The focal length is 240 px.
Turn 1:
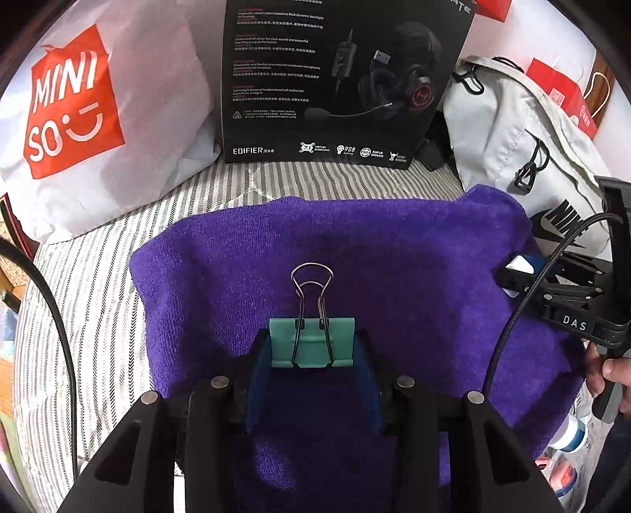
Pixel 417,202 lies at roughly 163 mm from the camera.
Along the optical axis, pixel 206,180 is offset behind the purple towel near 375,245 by 31 mm.
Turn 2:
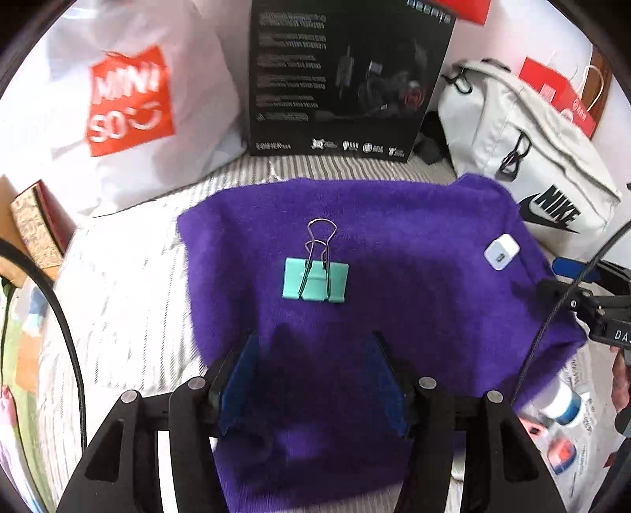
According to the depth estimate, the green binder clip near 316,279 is 158 mm from the camera.
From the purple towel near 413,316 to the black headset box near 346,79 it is 236 mm.
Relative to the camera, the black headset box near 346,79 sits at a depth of 189 mm.
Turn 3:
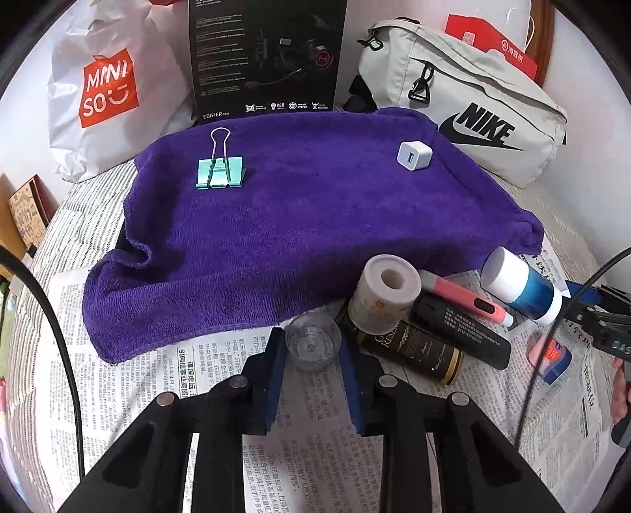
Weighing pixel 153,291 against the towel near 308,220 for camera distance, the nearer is pixel 153,291.
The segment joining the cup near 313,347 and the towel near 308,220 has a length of 94 mm.
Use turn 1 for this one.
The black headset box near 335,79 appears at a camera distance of 155 mm.
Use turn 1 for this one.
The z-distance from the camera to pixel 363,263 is 161 mm.
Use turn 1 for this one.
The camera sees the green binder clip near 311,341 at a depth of 115 mm.
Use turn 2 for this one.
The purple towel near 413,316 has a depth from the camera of 164 mm.
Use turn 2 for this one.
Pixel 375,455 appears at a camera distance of 112 mm.
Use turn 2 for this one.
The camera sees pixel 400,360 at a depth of 87 mm.
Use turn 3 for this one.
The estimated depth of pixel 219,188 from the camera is 190 mm.
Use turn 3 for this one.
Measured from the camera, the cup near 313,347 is 116 mm away.
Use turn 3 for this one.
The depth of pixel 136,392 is 98 mm.
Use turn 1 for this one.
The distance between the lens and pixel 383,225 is 160 mm.
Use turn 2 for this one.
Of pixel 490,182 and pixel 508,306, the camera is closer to pixel 508,306.
